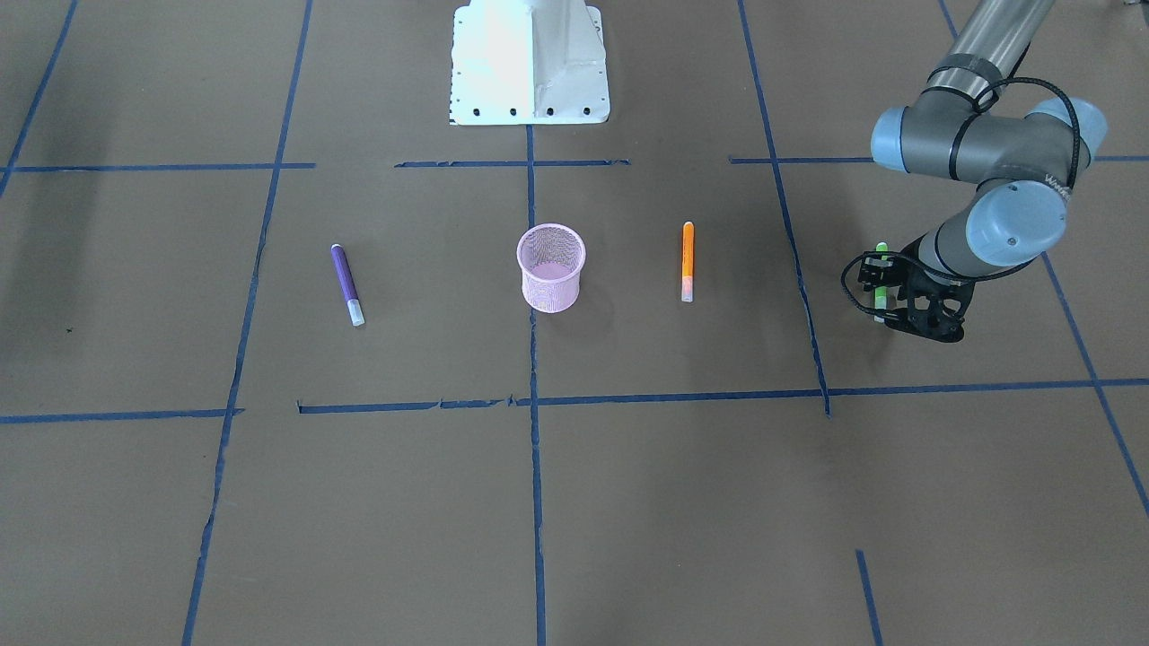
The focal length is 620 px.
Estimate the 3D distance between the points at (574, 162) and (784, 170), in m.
0.34
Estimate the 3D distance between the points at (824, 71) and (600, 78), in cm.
41.1
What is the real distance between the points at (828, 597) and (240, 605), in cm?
69.7
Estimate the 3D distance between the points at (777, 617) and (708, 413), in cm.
25.9
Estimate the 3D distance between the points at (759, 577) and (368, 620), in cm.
46.9
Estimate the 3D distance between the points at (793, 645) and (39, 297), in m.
1.10
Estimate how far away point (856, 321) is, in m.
0.91
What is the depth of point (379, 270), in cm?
91.2
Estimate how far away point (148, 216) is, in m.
0.93
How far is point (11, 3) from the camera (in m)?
1.08
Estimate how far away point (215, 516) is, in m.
0.76
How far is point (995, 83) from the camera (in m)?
0.72
